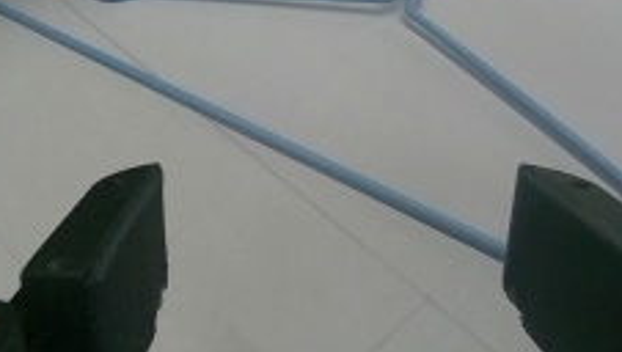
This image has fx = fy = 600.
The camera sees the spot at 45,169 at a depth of 23 centimeters.
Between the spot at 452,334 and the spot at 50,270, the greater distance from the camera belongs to the spot at 452,334.
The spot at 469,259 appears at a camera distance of 20 centimeters.
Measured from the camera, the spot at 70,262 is 7 centimeters away.
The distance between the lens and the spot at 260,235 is 21 centimeters.
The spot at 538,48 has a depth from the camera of 27 centimeters.
